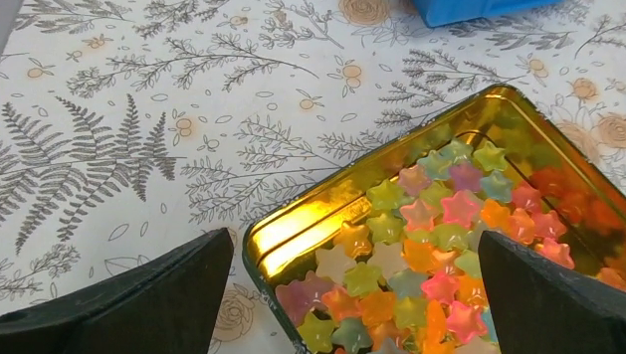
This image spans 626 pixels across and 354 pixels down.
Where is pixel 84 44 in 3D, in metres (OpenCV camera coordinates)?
(-0.155, -0.090, 0.309)

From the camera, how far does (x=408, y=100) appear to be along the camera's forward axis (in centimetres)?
28.7

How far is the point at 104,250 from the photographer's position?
0.792ft

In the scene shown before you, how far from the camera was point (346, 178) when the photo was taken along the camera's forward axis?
0.690 feet

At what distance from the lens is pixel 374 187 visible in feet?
0.805

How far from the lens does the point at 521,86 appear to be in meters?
0.294

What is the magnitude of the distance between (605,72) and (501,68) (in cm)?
8.3

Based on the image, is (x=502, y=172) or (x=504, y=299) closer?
(x=504, y=299)

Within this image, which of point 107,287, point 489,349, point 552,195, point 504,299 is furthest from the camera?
point 552,195

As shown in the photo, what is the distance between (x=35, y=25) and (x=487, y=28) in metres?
0.325

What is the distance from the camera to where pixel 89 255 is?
240 millimetres

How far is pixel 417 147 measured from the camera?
237 millimetres

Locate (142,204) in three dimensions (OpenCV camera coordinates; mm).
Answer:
(-96, 16, 254)

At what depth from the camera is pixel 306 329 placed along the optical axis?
8.23 inches

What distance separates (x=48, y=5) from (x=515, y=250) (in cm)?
35.2

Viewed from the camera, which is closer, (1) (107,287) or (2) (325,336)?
(1) (107,287)

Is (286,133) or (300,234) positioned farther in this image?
(286,133)

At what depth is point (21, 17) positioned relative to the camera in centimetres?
31.9

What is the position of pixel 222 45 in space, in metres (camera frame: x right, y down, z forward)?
(-0.062, -0.092, 0.309)

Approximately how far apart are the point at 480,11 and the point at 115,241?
275mm

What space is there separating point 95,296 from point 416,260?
0.547 feet

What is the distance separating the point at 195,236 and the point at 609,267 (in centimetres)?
23.3

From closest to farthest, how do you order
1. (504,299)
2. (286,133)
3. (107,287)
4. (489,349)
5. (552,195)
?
1. (107,287)
2. (504,299)
3. (489,349)
4. (552,195)
5. (286,133)
